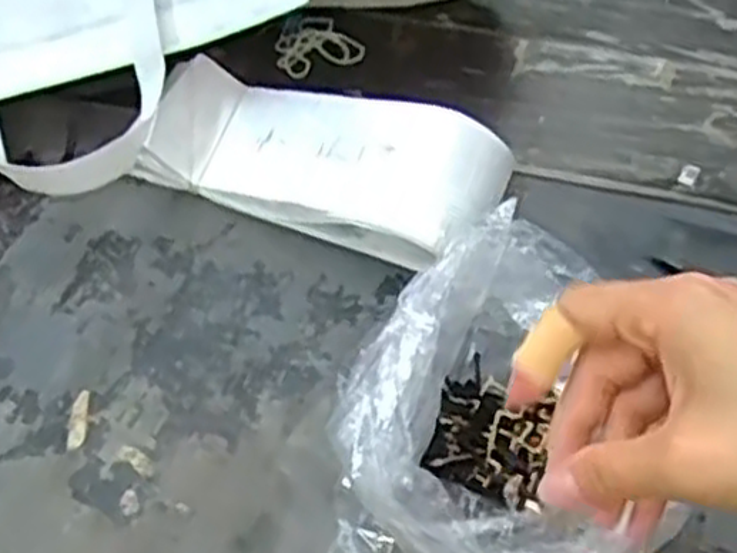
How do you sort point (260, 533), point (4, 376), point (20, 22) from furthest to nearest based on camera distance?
point (20, 22) > point (4, 376) > point (260, 533)

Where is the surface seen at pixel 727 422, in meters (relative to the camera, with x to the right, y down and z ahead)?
(0.103, 0.042, 0.280)

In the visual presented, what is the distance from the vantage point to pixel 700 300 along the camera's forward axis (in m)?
0.301

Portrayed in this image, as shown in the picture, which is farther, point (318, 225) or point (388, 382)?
point (318, 225)

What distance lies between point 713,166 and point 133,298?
31.7cm

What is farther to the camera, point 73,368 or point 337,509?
point 73,368

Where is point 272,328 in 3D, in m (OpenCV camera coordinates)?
(-0.047, 0.025, 0.465)

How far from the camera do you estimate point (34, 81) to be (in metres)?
0.513

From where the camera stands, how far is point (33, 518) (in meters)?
0.393

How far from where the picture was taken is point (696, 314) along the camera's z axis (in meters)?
0.299

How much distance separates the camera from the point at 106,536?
0.390 meters

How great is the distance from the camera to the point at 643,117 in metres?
0.559

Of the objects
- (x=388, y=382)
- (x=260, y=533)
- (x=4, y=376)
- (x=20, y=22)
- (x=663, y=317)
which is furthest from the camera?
(x=20, y=22)

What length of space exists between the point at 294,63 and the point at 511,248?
0.254 m

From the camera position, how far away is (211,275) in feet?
1.584

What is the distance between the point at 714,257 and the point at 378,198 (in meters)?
0.176

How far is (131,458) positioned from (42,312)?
0.101 meters

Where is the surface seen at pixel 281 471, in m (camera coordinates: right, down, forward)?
(-0.038, 0.084, 0.412)

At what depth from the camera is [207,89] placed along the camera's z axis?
537 millimetres

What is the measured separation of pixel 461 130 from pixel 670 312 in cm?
21.2

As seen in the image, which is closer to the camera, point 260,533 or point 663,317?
point 663,317

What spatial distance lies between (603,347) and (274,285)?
0.201m

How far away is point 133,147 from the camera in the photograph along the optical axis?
1.637 ft
